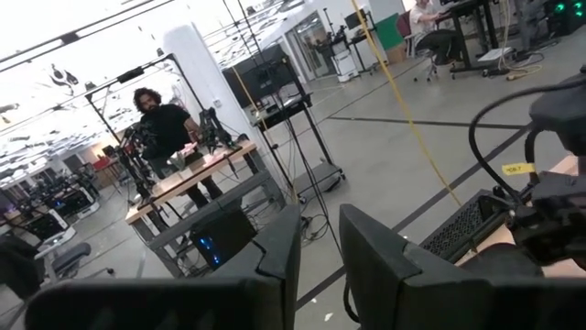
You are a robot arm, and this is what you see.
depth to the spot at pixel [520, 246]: 31 centimetres
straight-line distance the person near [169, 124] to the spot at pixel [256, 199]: 118 centimetres
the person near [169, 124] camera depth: 294 centimetres
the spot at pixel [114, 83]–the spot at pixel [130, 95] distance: 18 centimetres
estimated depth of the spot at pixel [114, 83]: 290 centimetres
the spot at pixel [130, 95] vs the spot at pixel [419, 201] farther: the spot at pixel [130, 95]
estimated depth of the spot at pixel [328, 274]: 205 centimetres
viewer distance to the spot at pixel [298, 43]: 550 centimetres
